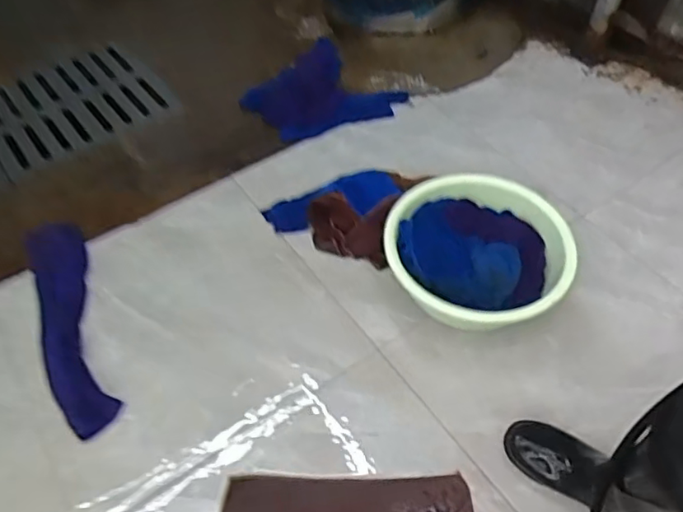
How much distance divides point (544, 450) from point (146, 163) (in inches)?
45.91

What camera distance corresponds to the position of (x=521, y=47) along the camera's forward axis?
1.69 metres

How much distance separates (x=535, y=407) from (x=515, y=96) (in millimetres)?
904

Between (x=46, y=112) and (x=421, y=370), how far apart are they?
123.8cm

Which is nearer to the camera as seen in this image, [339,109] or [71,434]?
[71,434]

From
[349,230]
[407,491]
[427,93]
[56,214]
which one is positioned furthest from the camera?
[427,93]

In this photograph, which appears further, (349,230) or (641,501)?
(349,230)

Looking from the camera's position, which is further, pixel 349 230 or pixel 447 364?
pixel 349 230

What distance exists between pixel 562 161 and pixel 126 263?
3.493ft

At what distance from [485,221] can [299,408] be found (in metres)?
0.53

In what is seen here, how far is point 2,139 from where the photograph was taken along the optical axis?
152.4 centimetres

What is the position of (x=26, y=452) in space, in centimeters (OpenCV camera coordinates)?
(-53.3, 33.3, 98.7)

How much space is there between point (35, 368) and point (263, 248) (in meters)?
0.50

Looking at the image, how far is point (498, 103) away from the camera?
1.58 metres

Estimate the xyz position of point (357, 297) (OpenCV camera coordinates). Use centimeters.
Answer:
(3.2, 8.5, 119.4)

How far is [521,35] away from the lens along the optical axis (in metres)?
1.69

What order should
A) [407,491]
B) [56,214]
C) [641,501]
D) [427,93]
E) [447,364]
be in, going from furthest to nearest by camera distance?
[427,93], [56,214], [447,364], [407,491], [641,501]

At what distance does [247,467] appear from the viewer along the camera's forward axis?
0.98 meters

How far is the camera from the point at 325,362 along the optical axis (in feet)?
3.71

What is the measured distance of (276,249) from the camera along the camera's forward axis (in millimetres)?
1283

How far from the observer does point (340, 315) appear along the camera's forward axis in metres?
1.17

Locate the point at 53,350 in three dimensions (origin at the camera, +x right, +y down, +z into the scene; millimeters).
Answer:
(-545, 179, 1106)

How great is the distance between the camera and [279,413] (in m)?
1.04
